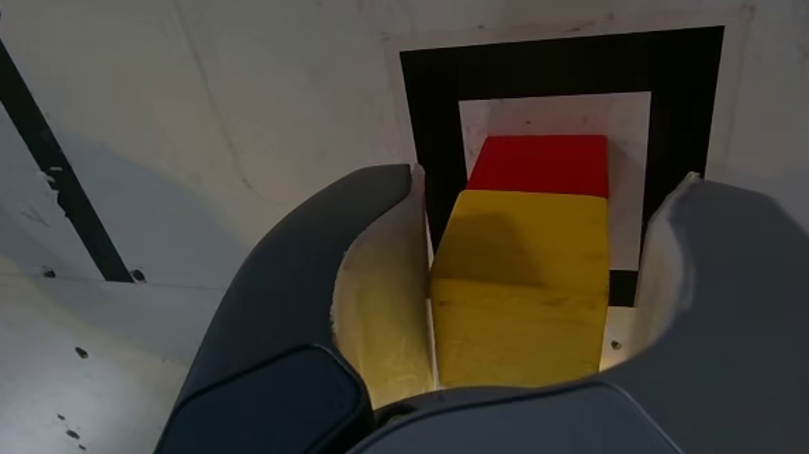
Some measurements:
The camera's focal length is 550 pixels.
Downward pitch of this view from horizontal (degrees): 52
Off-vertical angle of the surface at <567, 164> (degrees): 1
